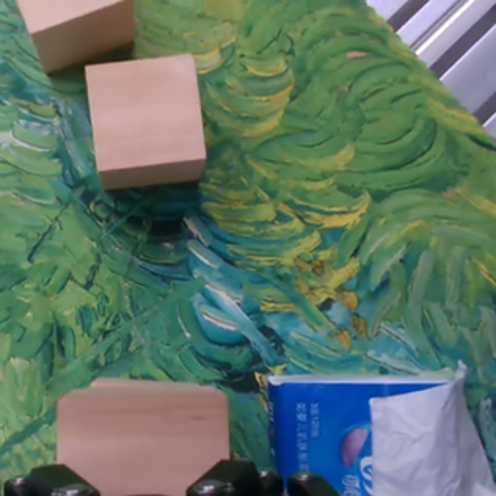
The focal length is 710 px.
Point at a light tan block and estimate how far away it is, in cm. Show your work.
Location: (142, 91)
Edges: (139, 59), (154, 184)
Span in the image = √((154 − 139)² + (184 − 59)²) = 126 px
Real span ≈ 6.9 cm
Distance = focal length × real span / span in the image = 710 × 6.9 / 126 = 38.9 cm
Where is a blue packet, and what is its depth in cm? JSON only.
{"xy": [319, 405], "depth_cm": 38.3}
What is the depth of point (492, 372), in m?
0.431
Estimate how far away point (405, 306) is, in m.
0.434
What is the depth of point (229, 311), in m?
0.432
